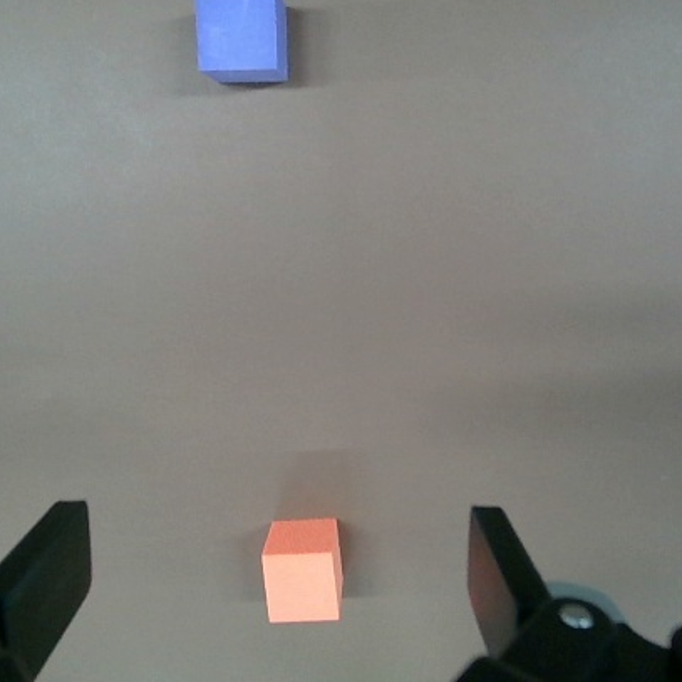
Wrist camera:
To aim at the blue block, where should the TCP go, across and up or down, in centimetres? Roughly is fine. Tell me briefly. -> Roughly 5 cm to the left and 21 cm up.
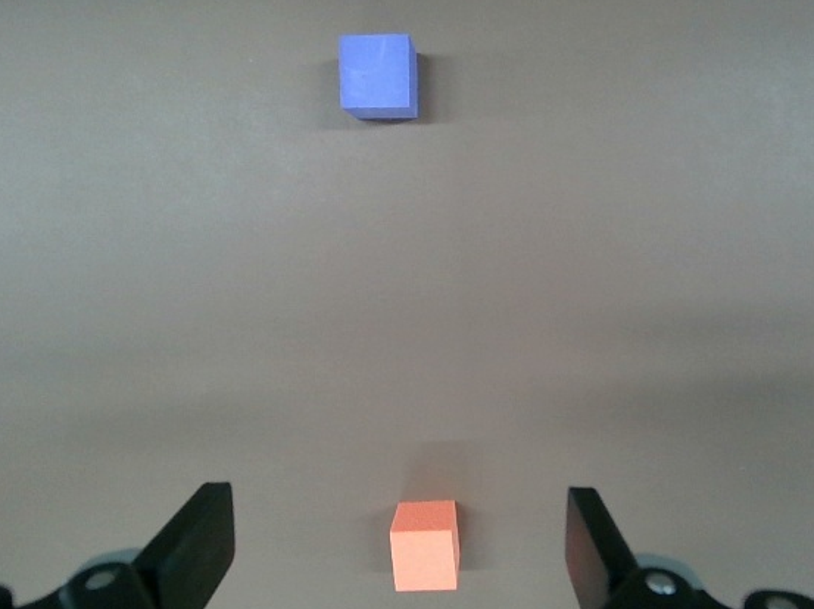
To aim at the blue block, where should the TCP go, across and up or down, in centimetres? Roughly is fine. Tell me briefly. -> Roughly 4 cm to the left and 21 cm up.
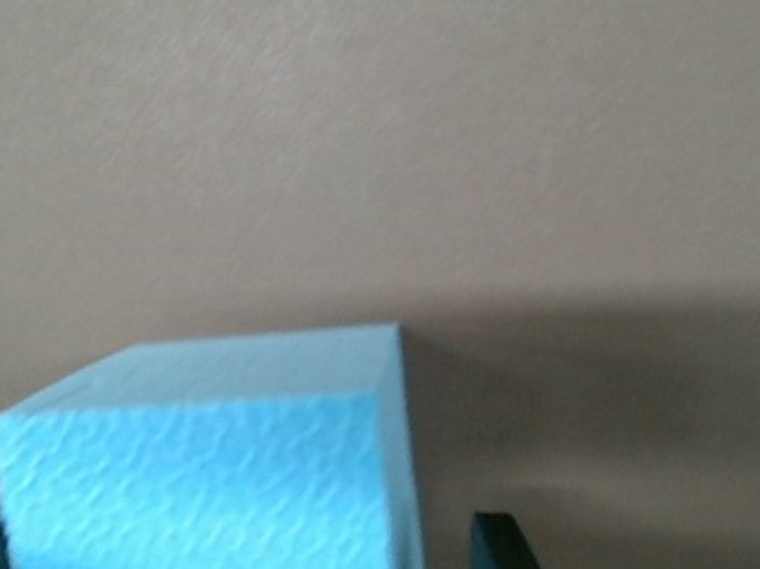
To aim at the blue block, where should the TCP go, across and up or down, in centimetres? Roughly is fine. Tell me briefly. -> Roughly 0 cm to the left and 2 cm up.
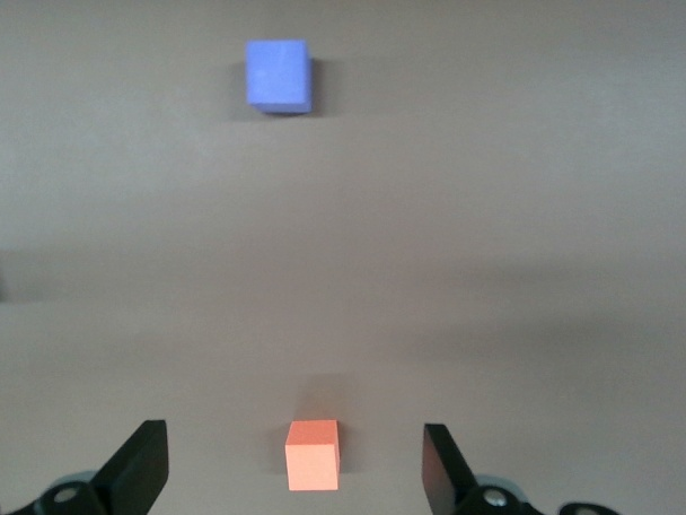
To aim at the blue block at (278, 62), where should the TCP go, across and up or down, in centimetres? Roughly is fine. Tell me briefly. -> Roughly 4 cm to the left and 24 cm up.
